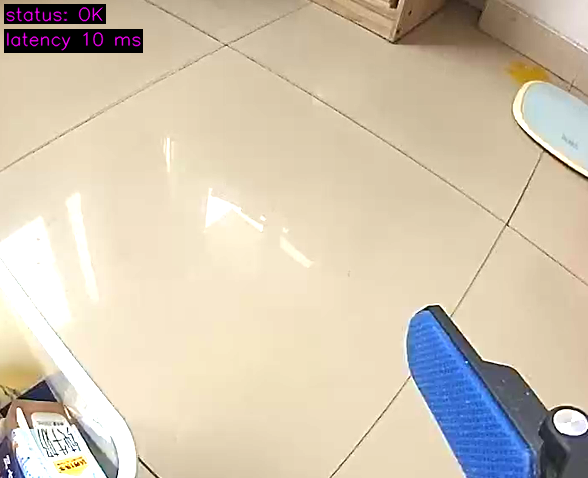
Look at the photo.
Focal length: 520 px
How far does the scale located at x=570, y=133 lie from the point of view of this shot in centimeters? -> 93.7 centimeters
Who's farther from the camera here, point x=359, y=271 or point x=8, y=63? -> point x=8, y=63
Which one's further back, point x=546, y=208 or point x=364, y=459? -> point x=546, y=208
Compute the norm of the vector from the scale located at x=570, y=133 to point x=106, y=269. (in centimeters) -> 89.2 centimeters
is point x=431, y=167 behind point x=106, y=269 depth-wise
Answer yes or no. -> yes
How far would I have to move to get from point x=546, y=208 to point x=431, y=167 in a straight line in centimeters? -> 21.6 centimeters
